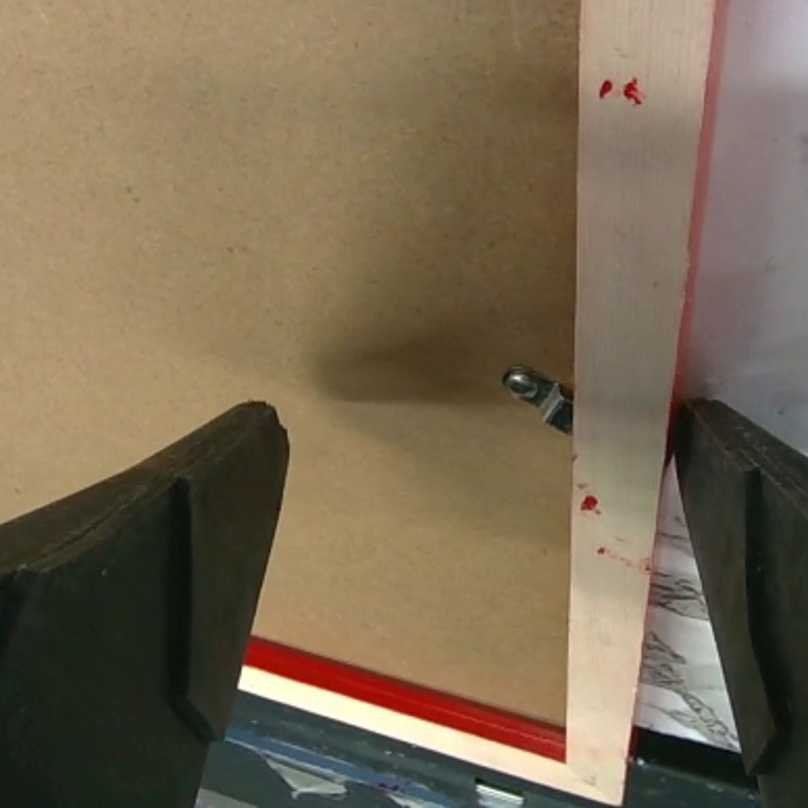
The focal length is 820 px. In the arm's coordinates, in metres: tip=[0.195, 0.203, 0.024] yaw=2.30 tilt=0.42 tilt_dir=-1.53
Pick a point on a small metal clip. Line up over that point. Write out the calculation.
Small metal clip: pixel (529, 386)
Spot straight below the gripper: (496, 391)
Gap right in the image ~ 0.006 m
Gap up in the image ~ 0.004 m
Image right, in the arm's axes = (cos(yaw), sin(yaw)) = (cos(2.30), sin(2.30)) = (-0.666, 0.746)
Image up, in the arm's axes = (-sin(yaw), cos(yaw)) = (-0.746, -0.666)
Move = gap right * image right + gap up * image up = 0.006 * (-0.666, 0.746) + 0.004 * (-0.746, -0.666) = (-0.007, 0.002) m
Target = tip + move = (0.195, 0.203) + (-0.007, 0.002) = (0.188, 0.205) m
Length of the move = sqrt((-0.007)**2 + 0.002**2) = 0.007 m
Lined up before moving (within 0.02 m)? 0.007 < 0.02, so yes
